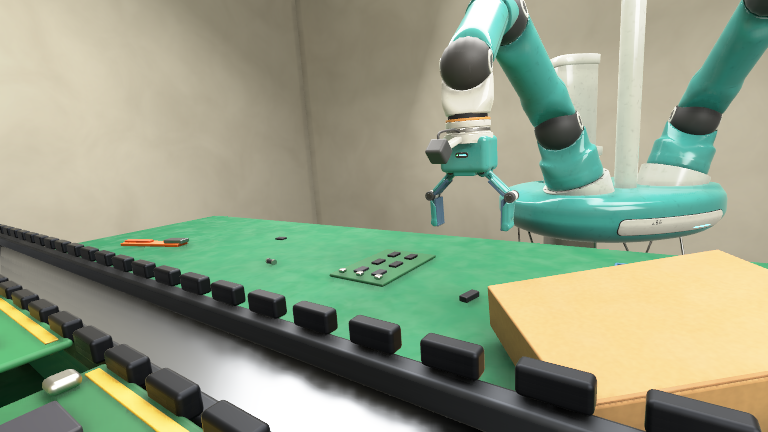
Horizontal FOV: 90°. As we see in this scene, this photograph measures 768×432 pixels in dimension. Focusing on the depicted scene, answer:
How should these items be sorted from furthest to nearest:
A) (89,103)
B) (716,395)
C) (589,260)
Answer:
(89,103) → (589,260) → (716,395)

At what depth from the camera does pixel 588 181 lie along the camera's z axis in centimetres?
91.8

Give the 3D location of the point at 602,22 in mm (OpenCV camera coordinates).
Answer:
(1205, -1067, 2122)

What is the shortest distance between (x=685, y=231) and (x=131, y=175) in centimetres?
272.5

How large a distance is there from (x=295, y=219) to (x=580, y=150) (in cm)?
287.5

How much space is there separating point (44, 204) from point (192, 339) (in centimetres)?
239.5

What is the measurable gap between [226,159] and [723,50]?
111.21 inches

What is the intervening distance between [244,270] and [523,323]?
1.901 feet

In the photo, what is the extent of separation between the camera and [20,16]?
1.94 m

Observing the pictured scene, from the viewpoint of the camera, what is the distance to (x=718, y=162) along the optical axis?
1.95 meters

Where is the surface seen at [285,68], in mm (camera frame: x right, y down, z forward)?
(-848, -1269, 3312)

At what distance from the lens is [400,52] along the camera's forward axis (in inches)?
112.83

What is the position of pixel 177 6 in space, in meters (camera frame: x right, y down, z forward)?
(-1.372, -1.392, 2.557)

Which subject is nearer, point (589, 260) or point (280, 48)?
point (589, 260)

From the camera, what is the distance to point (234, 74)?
292.1cm

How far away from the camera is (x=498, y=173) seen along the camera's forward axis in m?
2.61

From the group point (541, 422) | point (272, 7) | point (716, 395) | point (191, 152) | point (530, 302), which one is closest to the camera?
point (541, 422)

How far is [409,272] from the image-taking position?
0.68m

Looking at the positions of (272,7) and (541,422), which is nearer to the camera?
(541,422)

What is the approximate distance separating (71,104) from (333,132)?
5.911 feet

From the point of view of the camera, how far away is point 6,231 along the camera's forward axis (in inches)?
30.64

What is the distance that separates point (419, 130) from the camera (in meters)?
2.90

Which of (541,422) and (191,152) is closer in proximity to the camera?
(541,422)
